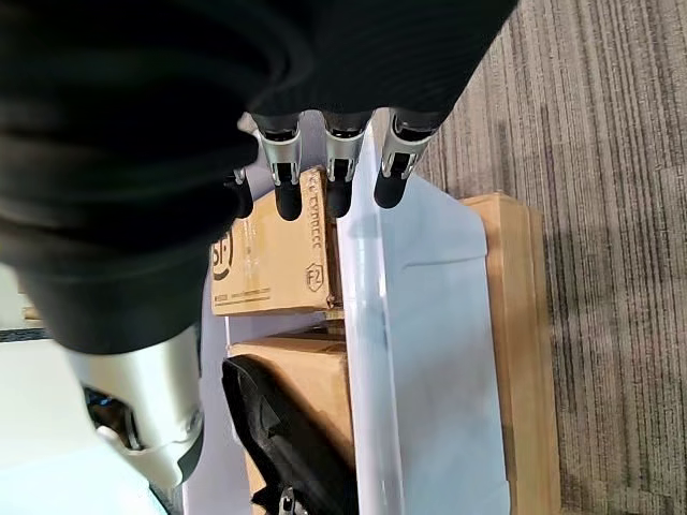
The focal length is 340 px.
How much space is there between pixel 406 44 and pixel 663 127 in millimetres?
517

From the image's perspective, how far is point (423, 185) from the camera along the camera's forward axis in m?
0.291

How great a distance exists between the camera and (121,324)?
0.202ft

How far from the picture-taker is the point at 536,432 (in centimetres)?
40.9

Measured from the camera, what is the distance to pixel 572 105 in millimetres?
445

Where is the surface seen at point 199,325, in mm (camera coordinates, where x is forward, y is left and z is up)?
(76, 29, -12)

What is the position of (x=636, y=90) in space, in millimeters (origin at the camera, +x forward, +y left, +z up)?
(405, -374, 222)

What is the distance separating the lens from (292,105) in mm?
79

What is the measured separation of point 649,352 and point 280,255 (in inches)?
17.74

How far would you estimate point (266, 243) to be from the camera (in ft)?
1.129

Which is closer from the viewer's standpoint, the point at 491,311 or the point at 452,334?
the point at 452,334

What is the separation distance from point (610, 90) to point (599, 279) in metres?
0.237

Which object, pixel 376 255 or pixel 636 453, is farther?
pixel 636 453

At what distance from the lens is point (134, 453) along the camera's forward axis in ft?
0.276

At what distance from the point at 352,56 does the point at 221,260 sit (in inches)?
15.64

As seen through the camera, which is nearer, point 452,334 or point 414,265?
point 414,265

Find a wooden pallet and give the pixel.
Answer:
(523, 353)

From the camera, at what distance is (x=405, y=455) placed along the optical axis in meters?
0.198
